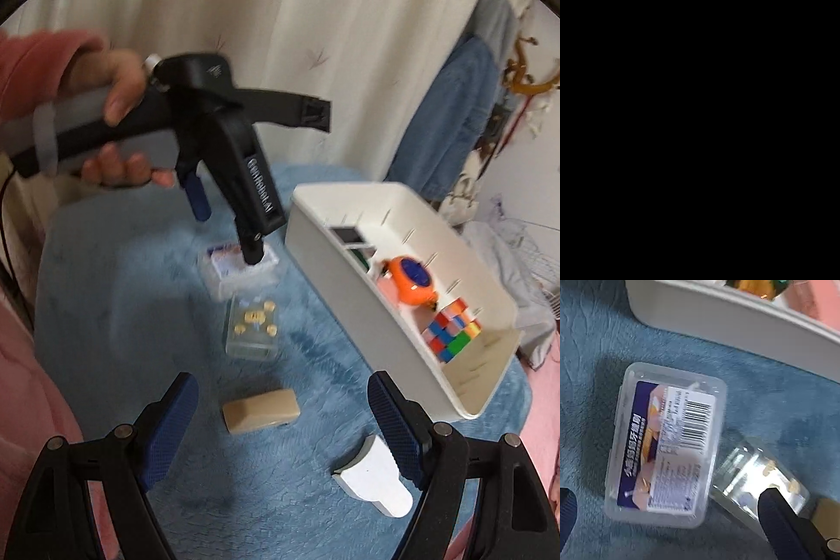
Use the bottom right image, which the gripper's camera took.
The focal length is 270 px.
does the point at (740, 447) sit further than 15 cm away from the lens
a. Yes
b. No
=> a
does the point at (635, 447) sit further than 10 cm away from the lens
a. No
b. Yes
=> b
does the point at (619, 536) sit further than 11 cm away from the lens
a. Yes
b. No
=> a
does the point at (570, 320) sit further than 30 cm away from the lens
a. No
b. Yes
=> a
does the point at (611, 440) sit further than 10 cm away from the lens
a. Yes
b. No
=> a
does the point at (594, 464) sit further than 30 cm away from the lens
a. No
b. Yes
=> a
